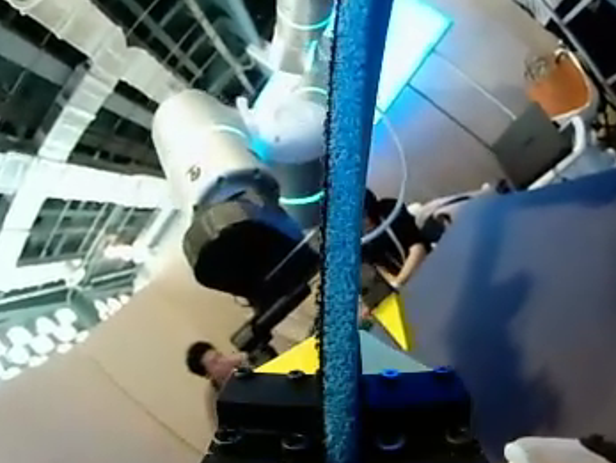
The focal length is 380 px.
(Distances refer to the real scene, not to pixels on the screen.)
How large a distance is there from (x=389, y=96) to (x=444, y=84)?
37.3cm

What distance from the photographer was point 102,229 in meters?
7.01

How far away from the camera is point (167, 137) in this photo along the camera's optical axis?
0.38 metres

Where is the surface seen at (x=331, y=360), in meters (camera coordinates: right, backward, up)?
(0.004, -0.066, -0.024)

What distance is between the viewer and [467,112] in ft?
6.43

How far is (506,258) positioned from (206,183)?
0.49 metres

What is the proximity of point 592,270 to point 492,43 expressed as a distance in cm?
200.7

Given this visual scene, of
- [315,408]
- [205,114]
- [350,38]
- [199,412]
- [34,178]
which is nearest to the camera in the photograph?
[350,38]

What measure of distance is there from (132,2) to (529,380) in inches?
236.03

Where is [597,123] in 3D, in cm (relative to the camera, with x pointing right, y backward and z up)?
(146.5, -143.4, 51.6)

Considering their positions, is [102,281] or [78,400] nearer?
[78,400]

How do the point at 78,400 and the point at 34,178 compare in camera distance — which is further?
the point at 34,178

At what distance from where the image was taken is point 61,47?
3717 millimetres

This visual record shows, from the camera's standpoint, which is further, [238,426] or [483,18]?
[483,18]

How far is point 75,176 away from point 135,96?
174.5cm

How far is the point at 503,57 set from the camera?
1.80m

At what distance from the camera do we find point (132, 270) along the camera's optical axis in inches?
291.67

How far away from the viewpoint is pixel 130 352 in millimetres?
2296

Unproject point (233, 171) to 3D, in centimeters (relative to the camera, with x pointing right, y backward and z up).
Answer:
(-6.7, -32.6, 5.2)

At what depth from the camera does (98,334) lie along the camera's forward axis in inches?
88.03

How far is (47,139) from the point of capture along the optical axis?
392.8cm

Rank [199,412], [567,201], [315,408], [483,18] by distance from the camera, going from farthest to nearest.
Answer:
[199,412] → [483,18] → [567,201] → [315,408]

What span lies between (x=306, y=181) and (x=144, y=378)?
92.94 inches
